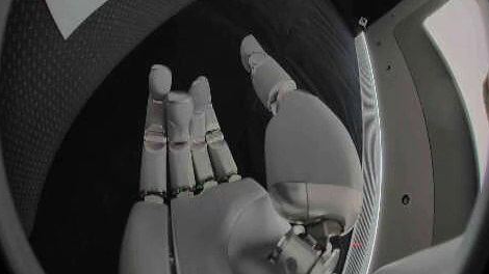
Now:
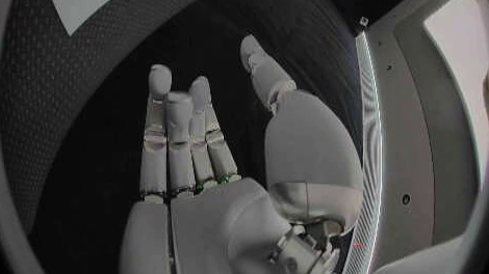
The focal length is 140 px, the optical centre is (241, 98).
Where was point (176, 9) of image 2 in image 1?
[174, 10]
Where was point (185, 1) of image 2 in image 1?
[184, 2]
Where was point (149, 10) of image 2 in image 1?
[147, 11]
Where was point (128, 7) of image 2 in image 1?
[126, 8]
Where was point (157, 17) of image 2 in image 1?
[155, 18]
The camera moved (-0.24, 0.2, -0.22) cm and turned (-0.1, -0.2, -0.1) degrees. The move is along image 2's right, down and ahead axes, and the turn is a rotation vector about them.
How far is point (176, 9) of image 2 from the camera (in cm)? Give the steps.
Match in image 1: (174, 10)
Lens distortion: too large to triangulate
Estimated depth ≈ 30.7 cm
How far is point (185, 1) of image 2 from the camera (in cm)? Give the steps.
Match in image 1: (184, 2)
Lens distortion: too large to triangulate
Estimated depth ≈ 32.0 cm
